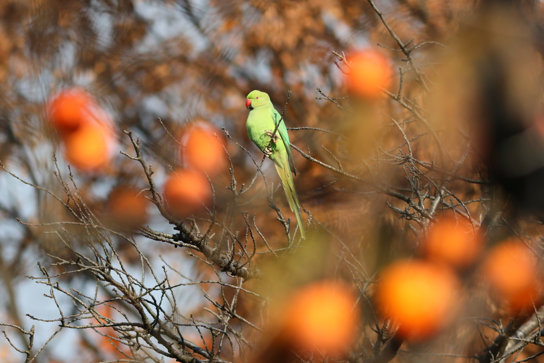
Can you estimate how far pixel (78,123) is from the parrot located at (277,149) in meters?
approx 0.46 metres
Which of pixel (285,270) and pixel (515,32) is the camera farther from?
Farther: pixel (285,270)
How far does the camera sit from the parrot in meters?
Its depth is about 0.93 metres.
